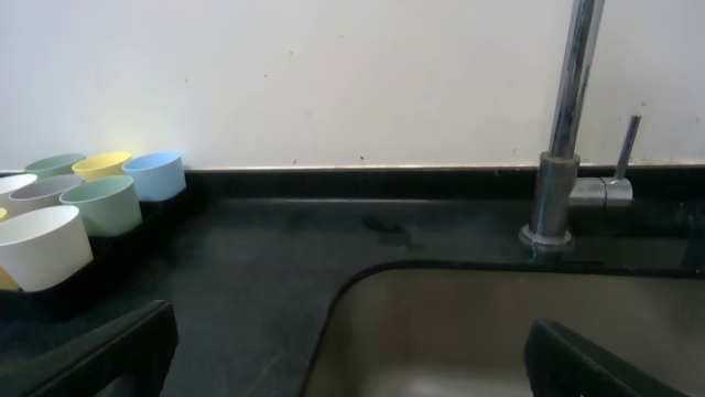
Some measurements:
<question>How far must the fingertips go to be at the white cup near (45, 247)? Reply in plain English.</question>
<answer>The straight-line distance between the gripper tips and the white cup near (45, 247) is 376 mm.</answer>
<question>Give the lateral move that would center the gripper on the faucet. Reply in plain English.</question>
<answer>I need to move sideways to line up with the faucet, and the move is 210 mm right.</answer>
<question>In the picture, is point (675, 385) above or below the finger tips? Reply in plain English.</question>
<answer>Point (675, 385) appears below the finger tips in the picture.</answer>
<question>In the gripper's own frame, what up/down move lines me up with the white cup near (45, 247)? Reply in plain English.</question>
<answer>In the gripper's own frame, the vertical correction needed to align with the white cup near (45, 247) is 122 mm down.</answer>
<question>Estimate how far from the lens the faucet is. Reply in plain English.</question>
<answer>From where the picture was taken, the faucet is about 362 mm away.</answer>
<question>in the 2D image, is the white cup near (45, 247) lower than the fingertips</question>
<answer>No.</answer>
